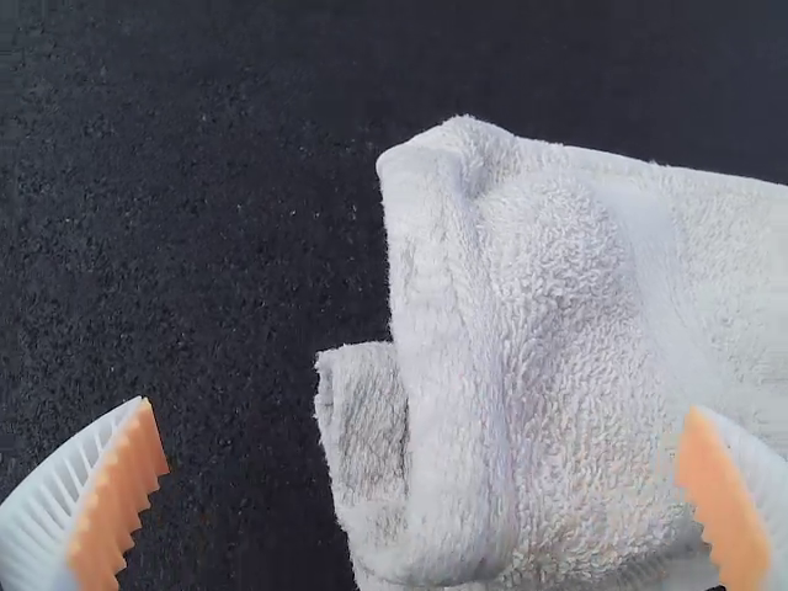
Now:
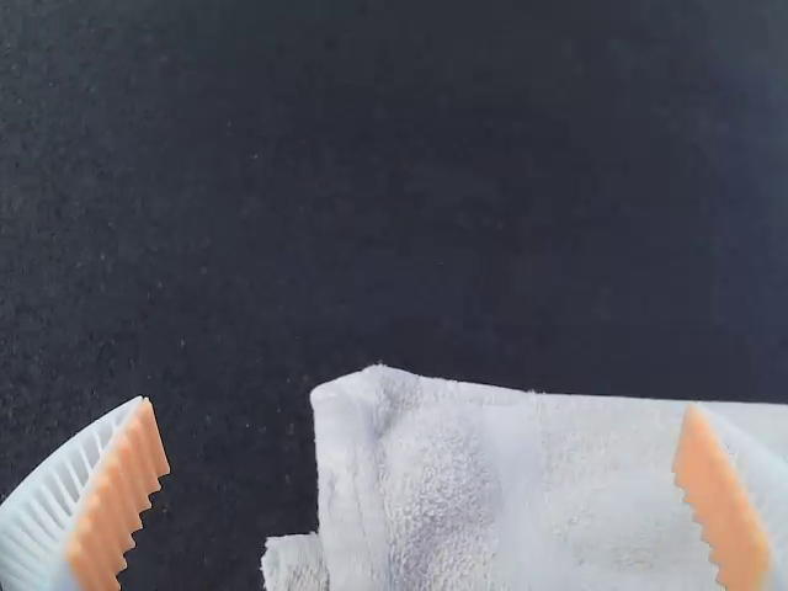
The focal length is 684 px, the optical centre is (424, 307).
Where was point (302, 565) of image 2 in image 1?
[366, 381]
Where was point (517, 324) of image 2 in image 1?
[627, 87]
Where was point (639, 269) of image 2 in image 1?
[746, 52]
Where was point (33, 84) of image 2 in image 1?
out of view
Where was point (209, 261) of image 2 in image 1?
[238, 16]
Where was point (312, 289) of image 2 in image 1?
[370, 38]
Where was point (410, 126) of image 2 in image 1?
out of view
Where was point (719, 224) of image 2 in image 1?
out of view
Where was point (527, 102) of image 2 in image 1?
out of view
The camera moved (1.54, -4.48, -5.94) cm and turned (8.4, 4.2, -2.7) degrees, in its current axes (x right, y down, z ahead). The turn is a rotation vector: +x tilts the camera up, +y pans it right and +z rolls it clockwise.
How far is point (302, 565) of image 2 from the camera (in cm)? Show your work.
Same point in image 1: (366, 381)
Lens distortion: too large to triangulate
Depth ≈ 19.7 cm
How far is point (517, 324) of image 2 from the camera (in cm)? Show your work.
Same point in image 1: (627, 87)
Lens distortion: too large to triangulate
Depth ≈ 27.3 cm
